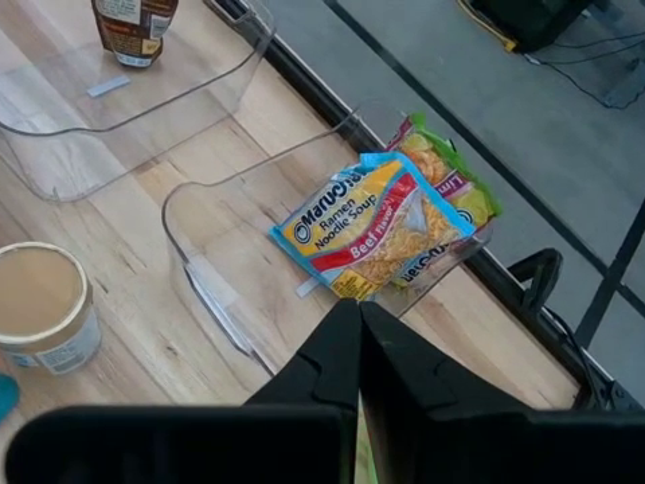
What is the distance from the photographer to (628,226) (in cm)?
221.9

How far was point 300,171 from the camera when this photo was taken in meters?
0.476

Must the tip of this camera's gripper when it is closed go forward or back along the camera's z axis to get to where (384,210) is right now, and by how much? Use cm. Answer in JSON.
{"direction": "forward", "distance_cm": 25.7}

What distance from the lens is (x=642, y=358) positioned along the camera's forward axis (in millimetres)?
1832

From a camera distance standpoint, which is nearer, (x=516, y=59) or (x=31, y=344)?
(x=31, y=344)

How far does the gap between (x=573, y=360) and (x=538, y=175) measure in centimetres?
188.4

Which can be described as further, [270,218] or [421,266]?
[270,218]

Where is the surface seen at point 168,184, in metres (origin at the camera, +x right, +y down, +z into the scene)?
(-0.147, -0.054, 0.413)

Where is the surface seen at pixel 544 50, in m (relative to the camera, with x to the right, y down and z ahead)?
(1.380, -1.190, 2.709)

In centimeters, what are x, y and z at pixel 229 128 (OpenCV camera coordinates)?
(-10.0, -12.2, 46.8)

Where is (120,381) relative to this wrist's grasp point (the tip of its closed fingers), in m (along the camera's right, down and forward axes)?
(-0.163, 0.086, 0.217)

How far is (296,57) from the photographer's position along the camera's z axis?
0.531 metres

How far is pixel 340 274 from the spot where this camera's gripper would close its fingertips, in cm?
27.8

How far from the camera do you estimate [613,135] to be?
2.569 meters

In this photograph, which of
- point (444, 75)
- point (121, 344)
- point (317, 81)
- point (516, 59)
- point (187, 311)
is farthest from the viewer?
point (516, 59)

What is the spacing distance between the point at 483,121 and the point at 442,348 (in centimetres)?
198.7

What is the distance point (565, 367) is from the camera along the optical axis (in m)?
0.490

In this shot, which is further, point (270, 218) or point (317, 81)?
point (317, 81)

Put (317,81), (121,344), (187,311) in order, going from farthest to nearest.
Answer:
(317,81) > (187,311) > (121,344)

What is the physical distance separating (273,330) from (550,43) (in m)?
2.928

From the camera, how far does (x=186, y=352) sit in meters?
0.352

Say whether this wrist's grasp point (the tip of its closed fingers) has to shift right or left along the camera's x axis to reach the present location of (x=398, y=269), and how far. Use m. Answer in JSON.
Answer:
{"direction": "right", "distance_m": 0.057}

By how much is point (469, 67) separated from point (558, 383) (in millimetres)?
2237

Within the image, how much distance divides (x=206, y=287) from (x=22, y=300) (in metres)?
0.164

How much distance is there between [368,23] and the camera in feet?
7.307

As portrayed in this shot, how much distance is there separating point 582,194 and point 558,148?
0.279 metres

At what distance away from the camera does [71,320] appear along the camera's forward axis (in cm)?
23.5
